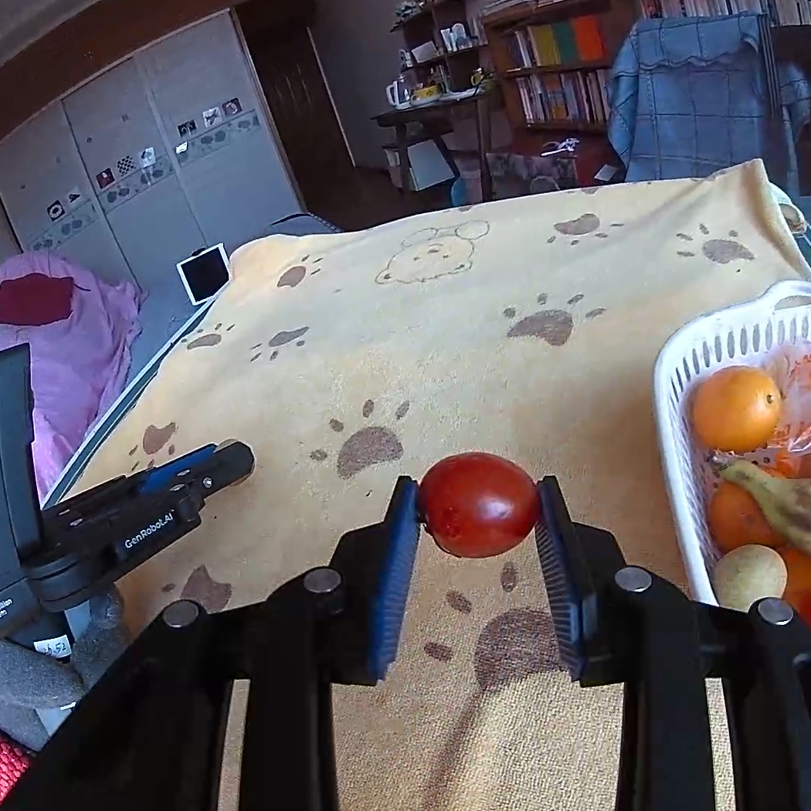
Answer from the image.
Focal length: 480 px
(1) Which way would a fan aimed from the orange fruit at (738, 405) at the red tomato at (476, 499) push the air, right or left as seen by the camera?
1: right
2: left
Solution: 2
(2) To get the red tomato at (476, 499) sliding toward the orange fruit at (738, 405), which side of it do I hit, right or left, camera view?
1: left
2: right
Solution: 1
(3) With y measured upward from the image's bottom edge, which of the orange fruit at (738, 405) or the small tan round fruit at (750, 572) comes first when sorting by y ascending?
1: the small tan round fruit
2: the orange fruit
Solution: 1
